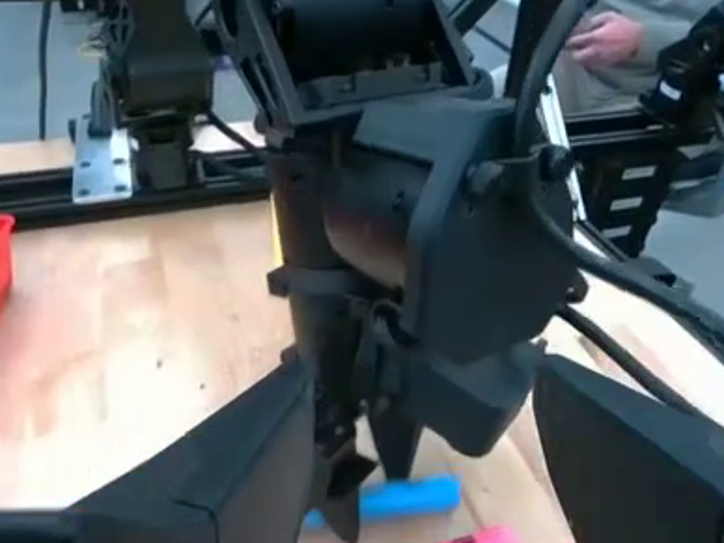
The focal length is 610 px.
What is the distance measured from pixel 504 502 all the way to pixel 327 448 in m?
0.124

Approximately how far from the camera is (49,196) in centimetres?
53.8

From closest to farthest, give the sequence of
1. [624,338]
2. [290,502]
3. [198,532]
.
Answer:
1. [198,532]
2. [290,502]
3. [624,338]

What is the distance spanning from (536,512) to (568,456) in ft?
0.914

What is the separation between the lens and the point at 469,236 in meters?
0.159

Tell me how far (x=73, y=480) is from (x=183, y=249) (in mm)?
222

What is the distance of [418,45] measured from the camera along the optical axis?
0.219m

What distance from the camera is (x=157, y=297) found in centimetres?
46.0

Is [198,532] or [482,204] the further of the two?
[482,204]

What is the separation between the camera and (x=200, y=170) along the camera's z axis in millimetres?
573

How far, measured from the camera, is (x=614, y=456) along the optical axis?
0.253 ft

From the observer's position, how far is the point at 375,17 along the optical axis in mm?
208

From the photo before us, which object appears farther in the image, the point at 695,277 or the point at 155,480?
the point at 695,277

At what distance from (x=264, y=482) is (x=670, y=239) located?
7.259 ft

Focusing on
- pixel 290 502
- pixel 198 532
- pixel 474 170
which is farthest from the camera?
pixel 474 170

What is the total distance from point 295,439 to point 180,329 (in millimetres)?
370

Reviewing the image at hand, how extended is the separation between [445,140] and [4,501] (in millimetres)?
314

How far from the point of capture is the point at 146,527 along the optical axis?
4.5 centimetres

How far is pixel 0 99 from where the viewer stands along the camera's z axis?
8.180ft

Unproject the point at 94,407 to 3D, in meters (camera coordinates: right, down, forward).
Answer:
(-0.168, 0.085, 0.376)

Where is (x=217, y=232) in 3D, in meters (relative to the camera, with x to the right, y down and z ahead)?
(-0.127, -0.035, 0.532)

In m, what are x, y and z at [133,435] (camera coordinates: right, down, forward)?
(-0.138, 0.099, 0.362)

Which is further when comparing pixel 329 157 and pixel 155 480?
pixel 329 157
